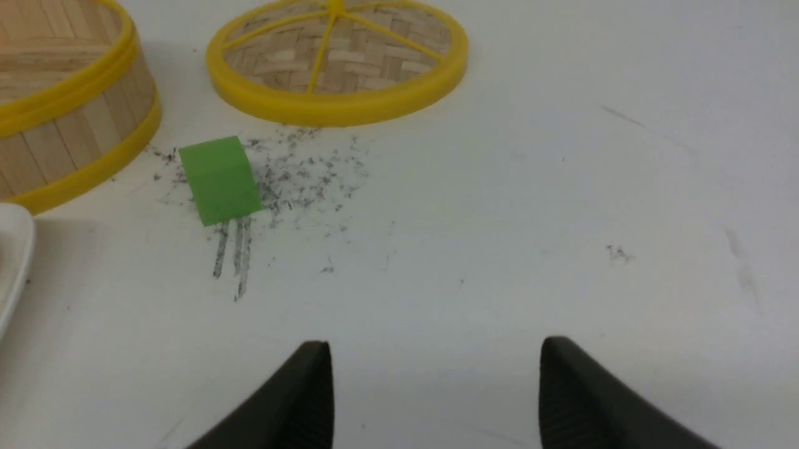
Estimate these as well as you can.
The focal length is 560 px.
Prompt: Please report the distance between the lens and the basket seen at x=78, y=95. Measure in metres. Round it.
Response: Around 0.34 m.

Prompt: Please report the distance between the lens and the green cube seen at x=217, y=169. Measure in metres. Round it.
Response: Around 0.32 m.

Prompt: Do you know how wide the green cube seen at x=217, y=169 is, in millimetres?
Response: Roughly 35 mm.

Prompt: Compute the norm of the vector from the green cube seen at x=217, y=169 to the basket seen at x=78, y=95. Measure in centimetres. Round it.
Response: roughly 10 cm

